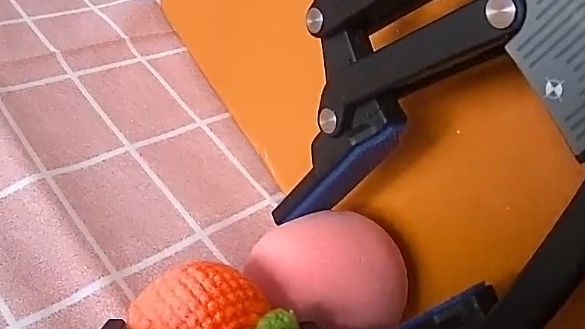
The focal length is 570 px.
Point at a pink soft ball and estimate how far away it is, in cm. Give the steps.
Position in the image: (333, 265)
Edges: (270, 230), (402, 311)
Apparent span = √((402 - 270)² + (311 - 230)²) = 155 px
Actual span ≈ 4.8 cm
Distance = focal length × actual span / apparent span = 570 × 4.8 / 155 = 17.7 cm
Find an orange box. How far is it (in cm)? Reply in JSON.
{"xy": [479, 177], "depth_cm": 15.5}
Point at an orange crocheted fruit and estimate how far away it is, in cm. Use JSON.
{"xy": [199, 303], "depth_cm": 13.5}
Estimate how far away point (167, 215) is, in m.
0.199
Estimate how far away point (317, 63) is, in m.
0.205
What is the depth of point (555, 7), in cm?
9.7
